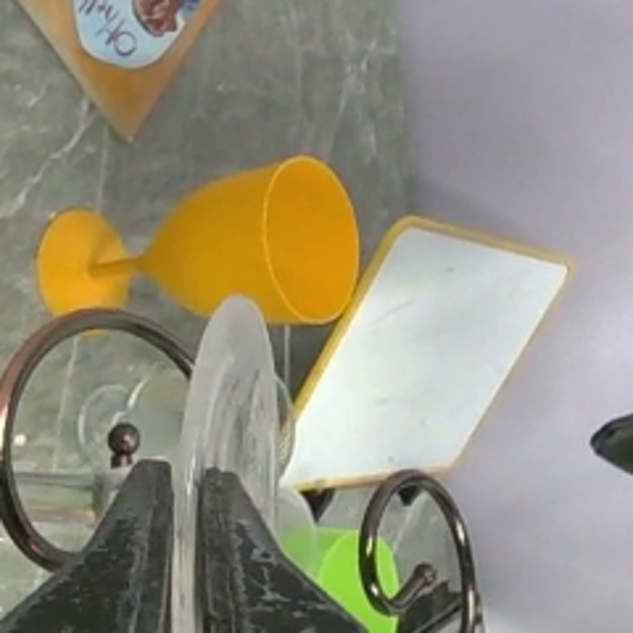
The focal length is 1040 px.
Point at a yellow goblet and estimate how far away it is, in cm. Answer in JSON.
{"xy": [220, 238], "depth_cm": 50.2}
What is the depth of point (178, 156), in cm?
69.0
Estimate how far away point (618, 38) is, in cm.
84.6
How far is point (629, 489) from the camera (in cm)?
87.9
